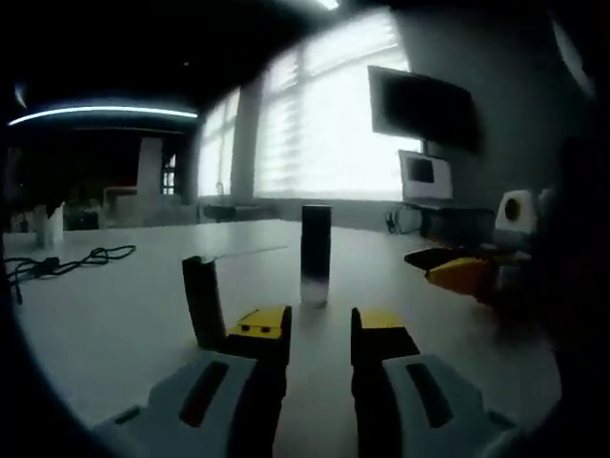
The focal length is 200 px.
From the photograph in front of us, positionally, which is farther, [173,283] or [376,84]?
[376,84]

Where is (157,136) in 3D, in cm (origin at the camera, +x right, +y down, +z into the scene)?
(-363.3, -201.2, 342.5)

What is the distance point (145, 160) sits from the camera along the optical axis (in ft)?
10.68

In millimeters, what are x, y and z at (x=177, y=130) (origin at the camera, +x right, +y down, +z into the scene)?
(-3013, -2069, 3472)

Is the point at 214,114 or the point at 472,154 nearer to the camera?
the point at 472,154

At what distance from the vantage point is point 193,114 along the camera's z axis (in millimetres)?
3034

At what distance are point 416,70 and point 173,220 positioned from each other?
1.94 m

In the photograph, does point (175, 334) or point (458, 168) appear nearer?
point (175, 334)

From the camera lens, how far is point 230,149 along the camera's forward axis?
103.13 inches

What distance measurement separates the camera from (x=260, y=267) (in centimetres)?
40.1

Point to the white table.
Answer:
(123, 315)

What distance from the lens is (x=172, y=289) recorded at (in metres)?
0.26

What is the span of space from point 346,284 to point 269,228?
632 mm

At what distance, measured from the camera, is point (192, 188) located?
12.506ft

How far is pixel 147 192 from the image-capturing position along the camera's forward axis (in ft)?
11.22

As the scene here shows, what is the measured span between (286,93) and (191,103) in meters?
2.54

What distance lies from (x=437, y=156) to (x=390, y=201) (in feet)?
1.45

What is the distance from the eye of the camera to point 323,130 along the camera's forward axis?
1553mm
